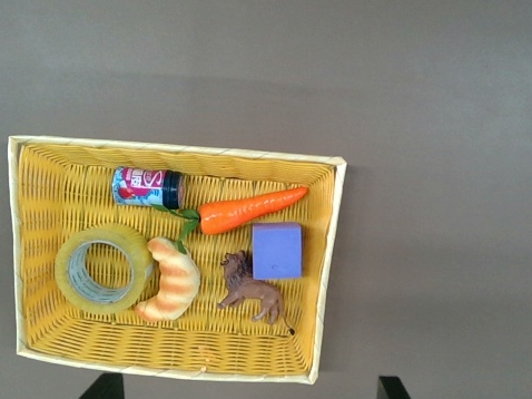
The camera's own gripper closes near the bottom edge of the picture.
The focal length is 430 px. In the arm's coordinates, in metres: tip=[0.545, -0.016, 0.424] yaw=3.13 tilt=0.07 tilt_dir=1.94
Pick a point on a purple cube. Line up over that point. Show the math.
Purple cube: at (276, 241)
Spot straight below the gripper: (263, 217)
Error right in the image ≈ 0.016 m
Error up in the image ≈ -0.021 m
Image right, in the arm's axes = (cos(yaw), sin(yaw)) = (cos(3.13), sin(3.13)) = (-1.000, 0.012)
Image up, in the arm's axes = (-sin(yaw), cos(yaw)) = (-0.012, -1.000)
Move = error right * image right + error up * image up = 0.016 * (-1.000, 0.012) + (-0.021) * (-0.012, -1.000) = (-0.016, 0.021) m
New position = tip + move = (0.545, -0.016) + (-0.016, 0.021) = (0.529, 0.005) m
Length of the move = sqrt((-0.016)^2 + 0.021^2) = 0.026 m
Lined up before moving (within 0.02 m)? 0.026 >= 0.02, so no
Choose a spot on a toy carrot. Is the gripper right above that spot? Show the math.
Toy carrot: at (217, 216)
Spot straight below the gripper: (263, 217)
Error right in the image ≈ -0.057 m
Error up in the image ≈ 0.006 m
Image right, in the arm's axes = (cos(yaw), sin(yaw)) = (cos(3.13), sin(3.13)) = (-1.000, 0.012)
Image up, in the arm's axes = (-sin(yaw), cos(yaw)) = (-0.012, -1.000)
Move = error right * image right + error up * image up = -0.057 * (-1.000, 0.012) + 0.006 * (-0.012, -1.000) = (0.057, -0.007) m
New position = tip + move = (0.545, -0.016) + (0.057, -0.007) = (0.602, -0.023) m
Length of the move = sqrt(0.057^2 + (-0.007)^2) = 0.057 m
Lined up (within 0.02 m)? 0.057 >= 0.02, so no
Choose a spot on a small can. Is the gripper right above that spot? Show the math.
Small can: at (136, 185)
Spot straight below the gripper: (263, 217)
Error right in the image ≈ -0.152 m
Error up in the image ≈ 0.047 m
Image right, in the arm's axes = (cos(yaw), sin(yaw)) = (cos(3.13), sin(3.13)) = (-1.000, 0.012)
Image up, in the arm's axes = (-sin(yaw), cos(yaw)) = (-0.012, -1.000)
Move = error right * image right + error up * image up = -0.152 * (-1.000, 0.012) + 0.047 * (-0.012, -1.000) = (0.151, -0.049) m
New position = tip + move = (0.545, -0.016) + (0.151, -0.049) = (0.696, -0.065) m
Length of the move = sqrt(0.151^2 + (-0.049)^2) = 0.159 m
Lined up (within 0.02 m)? 0.159 >= 0.02, so no
